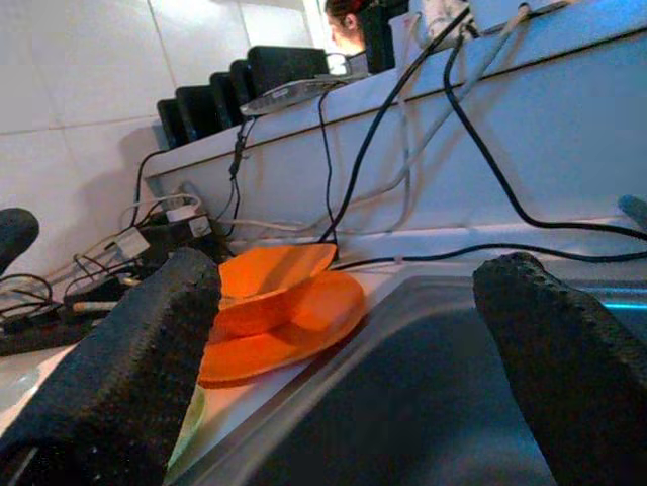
**Distance from point (x=604, y=231) to point (x=103, y=438)?
1) 0.425 meters
2) 0.247 meters**
1

**Quick one: point (x=494, y=22) nearer the lens than point (x=103, y=438)?
1) Yes
2) No**
2

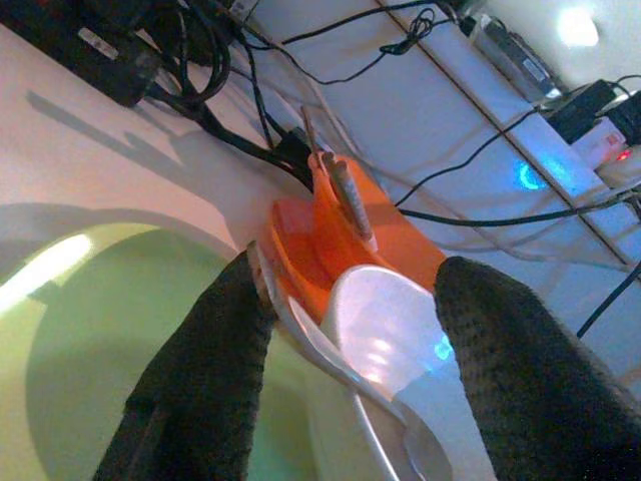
**Distance from point (x=519, y=193) to point (x=62, y=63)?
1) 0.285 meters
2) 0.474 meters
3) 0.103 meters
4) 0.172 meters**
2

**Quick one: point (x=174, y=170) nearer the lens than point (x=233, y=378)?
1) Yes
2) No**
2

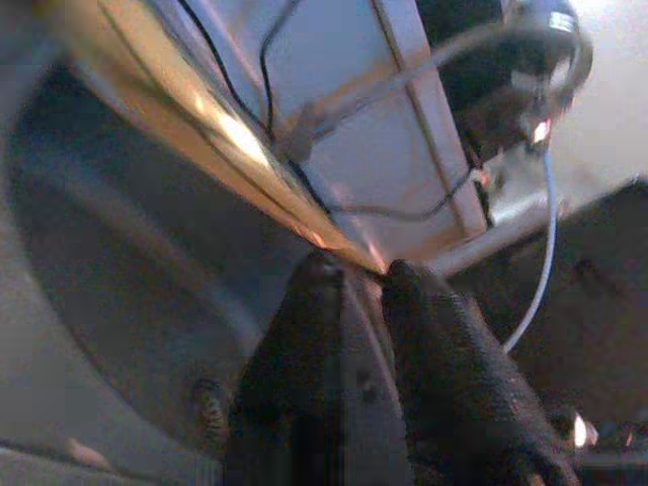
**Distance from point (x=488, y=221) to point (x=225, y=313)?
1) 0.450 meters
2) 0.901 meters**
1

**Quick one: point (x=140, y=242) nearer the lens than point (x=225, y=313)?
1) Yes
2) No**
1

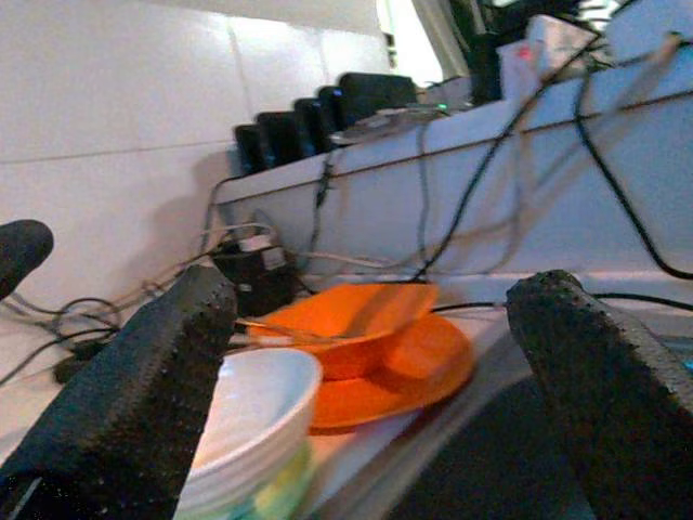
**Distance from point (x=501, y=267) to point (x=449, y=295)?
1) 0.077 meters
2) 0.016 meters
3) 0.027 meters
4) 0.046 meters**
1

**Quick one: point (x=117, y=363) nearer the lens than point (x=501, y=267)?
1) Yes
2) No**
1

